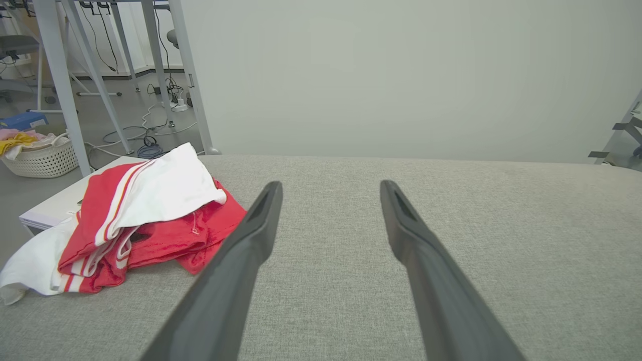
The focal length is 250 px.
From this vantage point, how far off is pixel x=386, y=25? [cm]
Answer: Around 53.5 centimetres.
Which one is closer to the lens, pixel x=400, y=279 or pixel x=222, y=75, in this image?
Answer: Pixel x=400, y=279, by the look of it.
pixel x=310, y=172 or pixel x=215, y=132 nearer to camera
Answer: That would be pixel x=310, y=172.
Give an estimate of the distance between pixel x=310, y=172 and pixel x=386, y=25. [cm]
Answer: Estimated: 38.7 centimetres.
